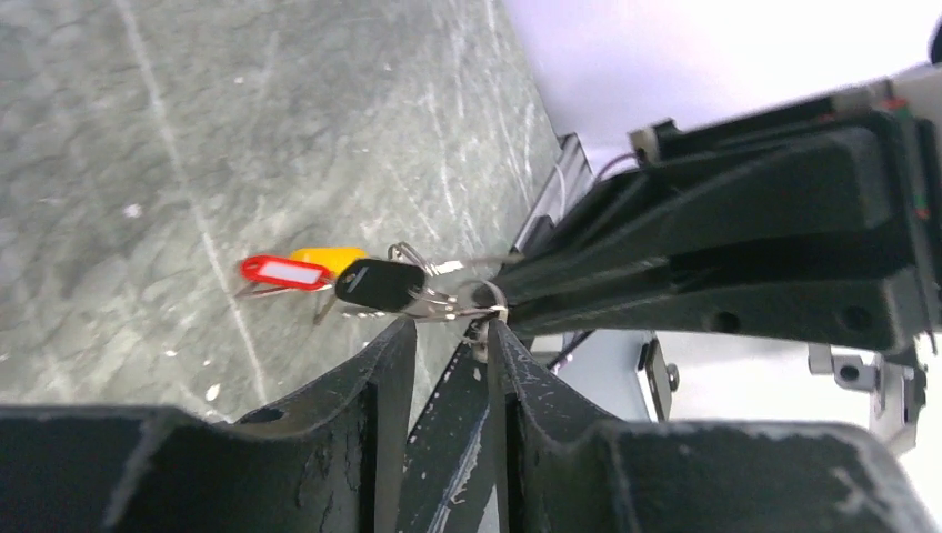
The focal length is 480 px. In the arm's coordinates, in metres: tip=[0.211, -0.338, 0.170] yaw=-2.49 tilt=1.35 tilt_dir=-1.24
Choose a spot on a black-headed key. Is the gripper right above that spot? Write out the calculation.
Black-headed key: at (381, 283)
Spot straight below the gripper: (200, 354)
Error right in the image ≈ 0.013 m
Error up in the image ≈ 0.023 m
Image right, in the arm's axes = (cos(yaw), sin(yaw)) = (cos(-2.49), sin(-2.49)) = (-0.795, -0.606)
Image up, in the arm's axes = (-sin(yaw), cos(yaw)) = (0.606, -0.795)
Move = error right × image right + error up × image up = 0.013 × (-0.795, -0.606) + 0.023 × (0.606, -0.795) = (0.004, -0.026) m
Target = tip + move = (0.211, -0.338) + (0.004, -0.026) = (0.215, -0.364) m
Distance to move = √(0.004² + (-0.026)²) = 0.026 m
Lined up (within 0.02 m)? 0.026 ≥ 0.02, so no
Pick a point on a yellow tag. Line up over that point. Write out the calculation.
Yellow tag: at (324, 260)
Spot straight below the gripper: (200, 354)
Error right in the image ≈ 0.047 m
Error up in the image ≈ 0.056 m
Image right, in the arm's axes = (cos(yaw), sin(yaw)) = (cos(-2.49), sin(-2.49)) = (-0.795, -0.606)
Image up, in the arm's axes = (-sin(yaw), cos(yaw)) = (0.606, -0.795)
Move = error right × image right + error up × image up = 0.047 × (-0.795, -0.606) + 0.056 × (0.606, -0.795) = (-0.003, -0.073) m
Target = tip + move = (0.211, -0.338) + (-0.003, -0.073) = (0.208, -0.411) m
Distance to move = √((-0.003)² + (-0.073)²) = 0.073 m
Lined up before moving (within 0.02 m)? 0.073 ≥ 0.02, so no
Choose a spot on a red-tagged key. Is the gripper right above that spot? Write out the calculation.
Red-tagged key: at (266, 269)
Spot straight below the gripper: (200, 354)
Error right in the image ≈ 0.021 m
Error up in the image ≈ 0.047 m
Image right, in the arm's axes = (cos(yaw), sin(yaw)) = (cos(-2.49), sin(-2.49)) = (-0.795, -0.606)
Image up, in the arm's axes = (-sin(yaw), cos(yaw)) = (0.606, -0.795)
Move = error right × image right + error up × image up = 0.021 × (-0.795, -0.606) + 0.047 × (0.606, -0.795) = (0.012, -0.050) m
Target = tip + move = (0.211, -0.338) + (0.012, -0.050) = (0.223, -0.388) m
Distance to move = √(0.012² + (-0.050)²) = 0.051 m
Lined up (within 0.02 m)? 0.051 ≥ 0.02, so no
